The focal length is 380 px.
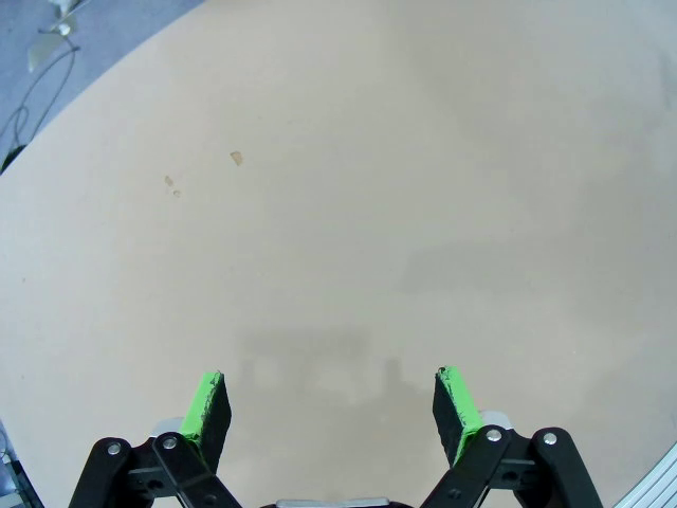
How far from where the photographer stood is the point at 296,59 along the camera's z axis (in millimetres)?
286

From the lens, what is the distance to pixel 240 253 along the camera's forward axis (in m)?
0.265

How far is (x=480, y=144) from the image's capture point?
0.257 meters

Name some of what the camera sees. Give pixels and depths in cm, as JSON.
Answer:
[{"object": "beige tabletop", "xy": [349, 211], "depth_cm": 26.1}]

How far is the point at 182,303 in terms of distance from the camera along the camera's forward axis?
0.265 meters

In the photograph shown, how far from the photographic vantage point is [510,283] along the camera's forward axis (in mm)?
241

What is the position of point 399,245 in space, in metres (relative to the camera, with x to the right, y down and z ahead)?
(0.041, -0.010, 0.253)

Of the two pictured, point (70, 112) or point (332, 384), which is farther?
point (70, 112)

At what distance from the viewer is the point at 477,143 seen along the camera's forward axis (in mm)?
257

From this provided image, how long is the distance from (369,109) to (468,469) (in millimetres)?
251

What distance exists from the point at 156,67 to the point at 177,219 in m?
0.162

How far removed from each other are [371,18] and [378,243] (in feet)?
0.655

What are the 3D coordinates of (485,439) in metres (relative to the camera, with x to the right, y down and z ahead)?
(0.039, 0.048, 0.090)

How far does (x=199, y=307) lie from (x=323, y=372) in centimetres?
10.0

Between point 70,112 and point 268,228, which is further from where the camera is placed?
point 70,112

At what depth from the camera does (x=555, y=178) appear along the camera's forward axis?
0.811 feet

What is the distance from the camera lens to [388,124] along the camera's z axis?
26.7cm
